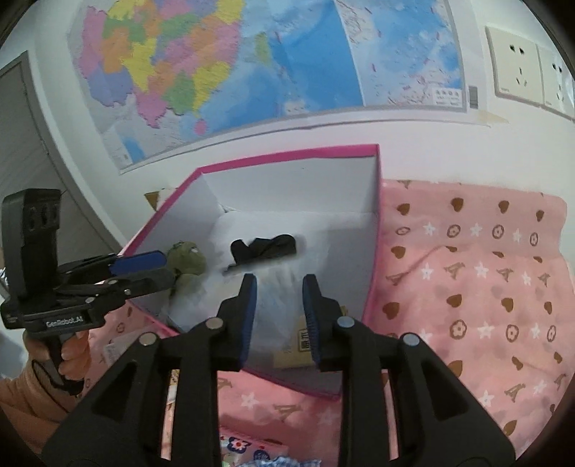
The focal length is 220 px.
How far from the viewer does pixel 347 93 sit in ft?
0.723

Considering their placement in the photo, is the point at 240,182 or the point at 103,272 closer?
the point at 103,272

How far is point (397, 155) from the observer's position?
0.807 ft

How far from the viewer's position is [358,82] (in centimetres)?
20.4

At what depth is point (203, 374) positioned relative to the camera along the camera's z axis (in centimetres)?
5.2

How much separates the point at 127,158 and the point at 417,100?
0.723 meters

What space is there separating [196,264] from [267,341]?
0.139 metres

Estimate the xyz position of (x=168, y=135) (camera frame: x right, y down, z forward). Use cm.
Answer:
(-23.4, -19.1, 39.9)

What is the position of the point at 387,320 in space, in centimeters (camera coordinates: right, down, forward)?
(10.8, 9.4, 18.6)

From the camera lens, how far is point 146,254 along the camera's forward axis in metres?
0.185

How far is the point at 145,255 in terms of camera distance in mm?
185

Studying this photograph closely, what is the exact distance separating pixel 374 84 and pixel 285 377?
323mm

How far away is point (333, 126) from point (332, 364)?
270mm

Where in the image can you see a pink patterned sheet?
[467, 287]

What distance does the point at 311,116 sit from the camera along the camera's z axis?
0.262m

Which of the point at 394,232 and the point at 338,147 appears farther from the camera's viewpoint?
the point at 394,232

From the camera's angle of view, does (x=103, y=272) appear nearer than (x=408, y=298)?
Yes

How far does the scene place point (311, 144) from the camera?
295mm
